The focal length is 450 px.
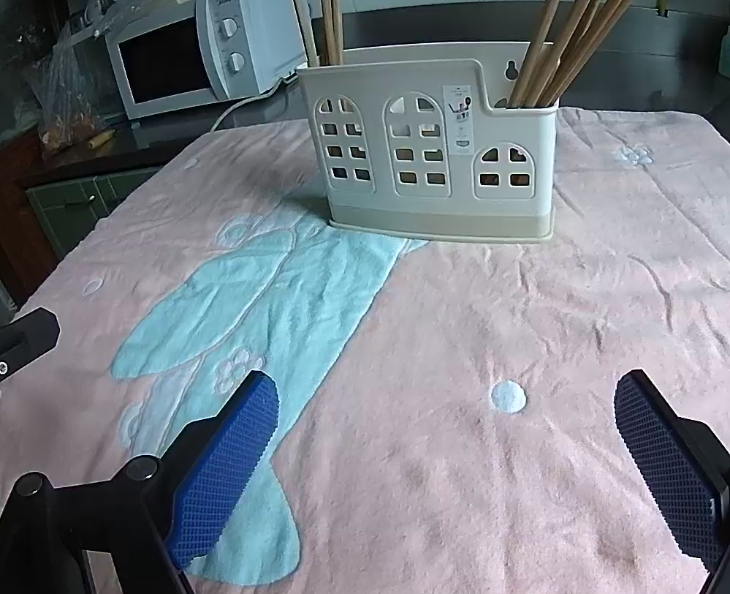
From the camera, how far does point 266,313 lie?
329 mm

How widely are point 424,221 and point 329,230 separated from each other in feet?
0.289

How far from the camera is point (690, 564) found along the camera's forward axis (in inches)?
5.40

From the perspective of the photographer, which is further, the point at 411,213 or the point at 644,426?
the point at 411,213

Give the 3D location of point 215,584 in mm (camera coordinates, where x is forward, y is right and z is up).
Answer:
(186, -82, -145)

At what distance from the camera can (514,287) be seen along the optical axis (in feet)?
0.970

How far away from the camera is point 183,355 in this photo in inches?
12.35

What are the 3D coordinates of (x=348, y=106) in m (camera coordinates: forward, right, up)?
(0.312, -0.015, 0.139)

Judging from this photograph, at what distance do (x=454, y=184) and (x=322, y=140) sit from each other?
0.113 meters

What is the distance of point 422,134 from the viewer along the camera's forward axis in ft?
0.989

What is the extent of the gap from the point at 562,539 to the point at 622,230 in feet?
0.827

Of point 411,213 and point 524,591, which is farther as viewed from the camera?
point 411,213

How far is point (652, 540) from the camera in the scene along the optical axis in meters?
0.154

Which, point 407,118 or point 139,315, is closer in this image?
point 407,118

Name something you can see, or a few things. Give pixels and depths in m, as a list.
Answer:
- pink towel [591,311]: 0.265 m
- cream plastic utensil holder [434,151]: 0.307 m

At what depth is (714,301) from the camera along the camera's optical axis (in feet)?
0.787

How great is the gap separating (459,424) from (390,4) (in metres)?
1.082

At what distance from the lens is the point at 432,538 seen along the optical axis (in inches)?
7.43
